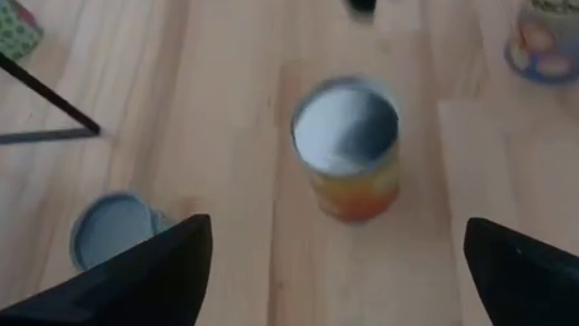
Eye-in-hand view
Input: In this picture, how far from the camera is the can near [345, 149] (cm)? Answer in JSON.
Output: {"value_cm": 23.9}
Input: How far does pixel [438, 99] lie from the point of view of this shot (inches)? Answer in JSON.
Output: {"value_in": 13.5}
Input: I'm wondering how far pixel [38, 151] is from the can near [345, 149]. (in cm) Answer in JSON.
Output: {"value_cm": 33.8}
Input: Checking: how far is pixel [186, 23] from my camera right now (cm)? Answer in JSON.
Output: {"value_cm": 45.1}
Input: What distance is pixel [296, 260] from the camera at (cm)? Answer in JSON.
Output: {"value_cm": 31.2}
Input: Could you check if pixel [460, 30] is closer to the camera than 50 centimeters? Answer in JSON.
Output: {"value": true}
